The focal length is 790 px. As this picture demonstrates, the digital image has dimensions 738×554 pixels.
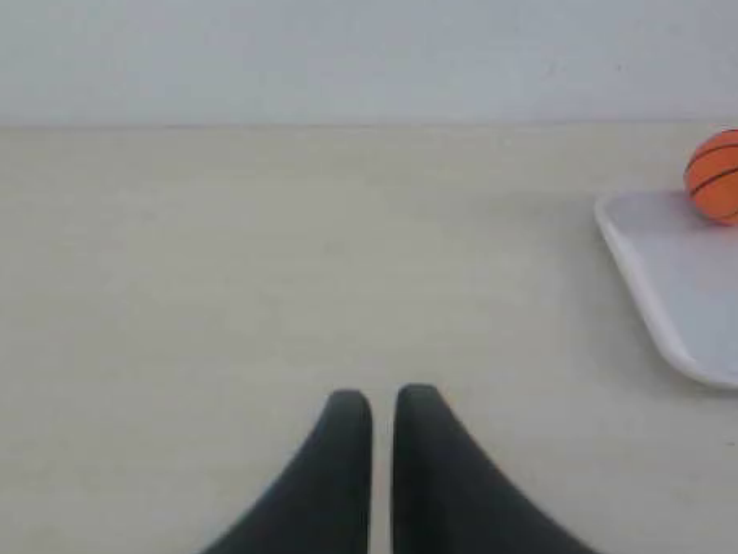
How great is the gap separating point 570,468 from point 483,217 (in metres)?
0.224

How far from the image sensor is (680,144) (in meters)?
0.614

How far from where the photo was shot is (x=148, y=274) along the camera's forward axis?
19.27 inches

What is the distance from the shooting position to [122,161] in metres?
0.636

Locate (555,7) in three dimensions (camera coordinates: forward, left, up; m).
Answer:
(0.614, -0.144, 0.208)

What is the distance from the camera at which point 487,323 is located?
0.434 m

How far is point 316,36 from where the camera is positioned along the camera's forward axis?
639mm

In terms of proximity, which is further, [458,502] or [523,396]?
[523,396]

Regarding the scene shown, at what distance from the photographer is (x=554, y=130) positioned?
0.652 metres

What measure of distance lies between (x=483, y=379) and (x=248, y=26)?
1.249ft

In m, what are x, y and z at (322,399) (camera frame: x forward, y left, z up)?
(0.388, 0.022, -0.059)

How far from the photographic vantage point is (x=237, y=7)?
0.630 m

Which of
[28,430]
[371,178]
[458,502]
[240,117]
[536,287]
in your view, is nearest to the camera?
[458,502]

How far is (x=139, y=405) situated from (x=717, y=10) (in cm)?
50.9

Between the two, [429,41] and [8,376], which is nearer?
[8,376]

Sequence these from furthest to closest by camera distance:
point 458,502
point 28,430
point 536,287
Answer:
point 536,287 → point 28,430 → point 458,502

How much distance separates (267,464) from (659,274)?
0.254m

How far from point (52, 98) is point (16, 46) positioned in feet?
0.157

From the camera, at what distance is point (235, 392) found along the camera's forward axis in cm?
39.5

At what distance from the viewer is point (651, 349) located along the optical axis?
0.410 metres

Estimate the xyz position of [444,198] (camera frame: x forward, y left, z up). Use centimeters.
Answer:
(55.9, -5.3, 5.5)

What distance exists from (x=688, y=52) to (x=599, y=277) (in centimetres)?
26.5

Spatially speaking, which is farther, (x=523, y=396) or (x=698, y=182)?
(x=698, y=182)
